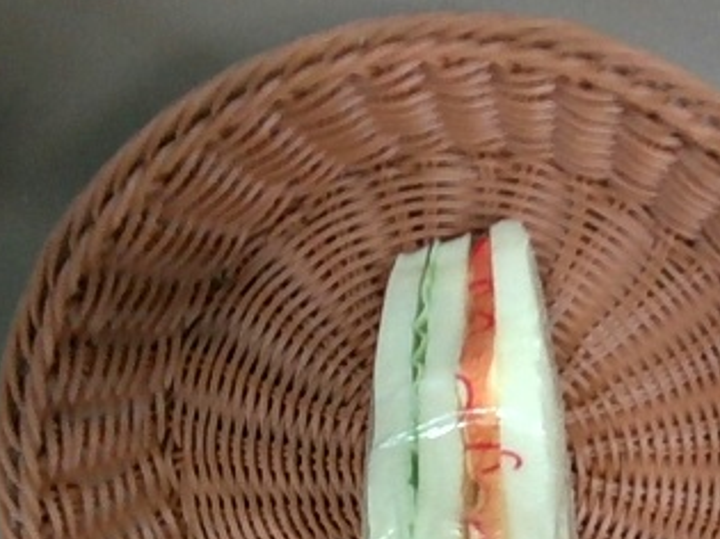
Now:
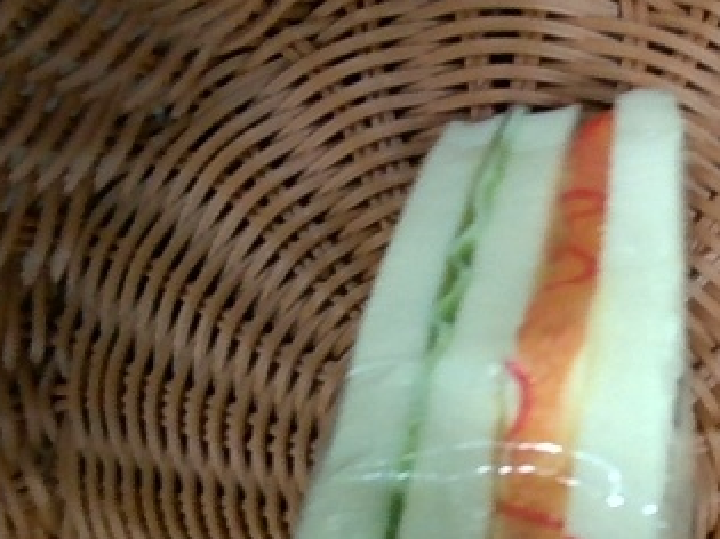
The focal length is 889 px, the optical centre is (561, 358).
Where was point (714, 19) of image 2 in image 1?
[534, 170]
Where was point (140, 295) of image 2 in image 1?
[221, 387]
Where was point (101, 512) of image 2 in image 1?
[213, 529]
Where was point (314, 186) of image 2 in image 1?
[317, 304]
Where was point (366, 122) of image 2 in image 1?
[343, 262]
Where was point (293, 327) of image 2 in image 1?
[318, 390]
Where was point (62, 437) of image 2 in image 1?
[182, 485]
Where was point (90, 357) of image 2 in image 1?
[195, 430]
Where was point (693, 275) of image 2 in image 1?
[551, 318]
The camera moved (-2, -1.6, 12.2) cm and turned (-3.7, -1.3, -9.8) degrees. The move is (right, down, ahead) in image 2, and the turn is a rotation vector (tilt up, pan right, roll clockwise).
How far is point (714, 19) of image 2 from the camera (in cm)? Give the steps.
Match in image 1: (534, 170)
Lens distortion: small
With the camera's turn undone = (534, 170) rotated by (3.7, 1.3, 9.8) degrees = (592, 109)
Disparity in x = 592 - 714 = -122 px
Pixels from centre = 592 - 561 = 31 px
Depth = (focal length * move right - pixels from centre * move ahead) / disparity = (889 * (-2) - 31 * 12.2) / (-122) = (-1778 - 378.2) / (-122) = -2156.2 / (-122) = 17.7 cm
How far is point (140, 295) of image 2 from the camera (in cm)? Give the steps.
Match in image 1: (221, 387)
Lens distortion: small
With the camera's turn undone = (221, 387) rotated by (3.7, 1.3, 9.8) degrees = (248, 274)
Disparity in x = 248 - 140 = 108 px
Pixels from centre = 248 - 561 = -313 px
Depth = (focal length * move right - pixels from centre * move ahead) / disparity = (889 * (-2) - (-313) * 12.2) / 108 = (-1778 - (-3818.6)) / 108 = 2040.6 / 108 = 18.9 cm
